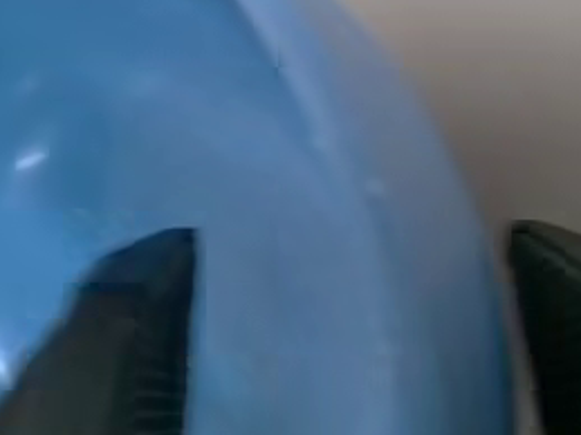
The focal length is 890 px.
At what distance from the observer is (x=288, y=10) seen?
72 mm

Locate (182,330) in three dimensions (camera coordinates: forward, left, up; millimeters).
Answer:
(87, 10, -11)

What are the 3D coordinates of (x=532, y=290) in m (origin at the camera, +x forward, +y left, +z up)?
(0.095, -0.026, -0.008)

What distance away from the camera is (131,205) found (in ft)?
0.504

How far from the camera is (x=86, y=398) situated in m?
0.068

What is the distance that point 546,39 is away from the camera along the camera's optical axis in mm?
111

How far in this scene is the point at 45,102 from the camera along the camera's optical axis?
0.505 feet

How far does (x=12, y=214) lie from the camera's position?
163mm

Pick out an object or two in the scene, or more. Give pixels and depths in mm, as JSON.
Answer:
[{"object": "blue bowl", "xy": [12, 200], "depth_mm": 163}]

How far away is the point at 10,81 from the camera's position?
15.1 cm

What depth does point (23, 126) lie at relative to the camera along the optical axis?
0.517ft
